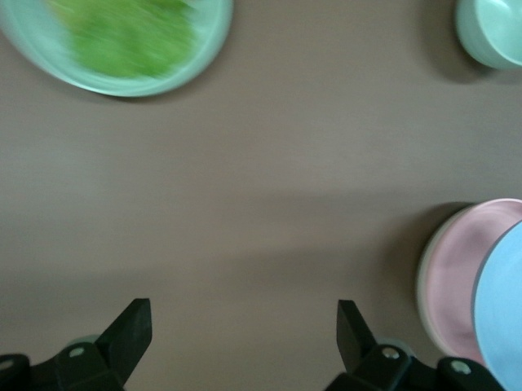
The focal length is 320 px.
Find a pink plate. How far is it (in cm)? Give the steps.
Pixel: (455, 252)
Edges: (442, 349), (481, 204)
Span in the image = sqrt((481 - 442)^2 + (349 - 204)^2) = 150 px
Physical span ≈ 17.1 cm
Depth = focal length * physical span / span in the image = 320 * 17.1 / 150 = 36.5 cm
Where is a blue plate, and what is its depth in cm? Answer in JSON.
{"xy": [504, 346], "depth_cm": 23.2}
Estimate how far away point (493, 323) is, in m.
0.23
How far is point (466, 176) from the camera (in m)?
0.38
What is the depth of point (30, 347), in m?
0.30
